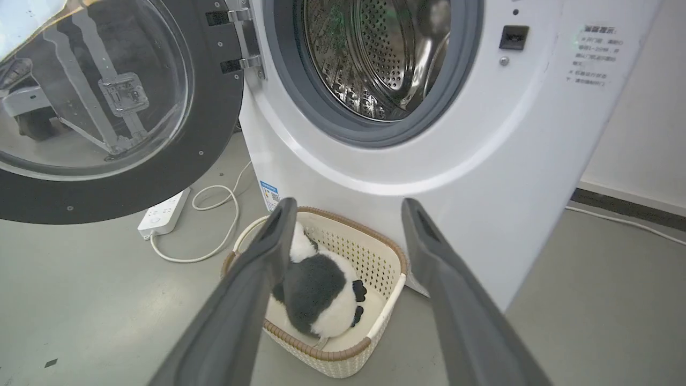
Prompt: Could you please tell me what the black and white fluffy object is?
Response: It appears to be a plush toy, with black and white fur.

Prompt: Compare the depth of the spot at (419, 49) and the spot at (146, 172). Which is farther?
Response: the spot at (419, 49)

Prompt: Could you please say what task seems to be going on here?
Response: The gripper seems to be moving a soft item between a basket and a washing machine.

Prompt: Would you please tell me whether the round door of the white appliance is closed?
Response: No, the round door is open.

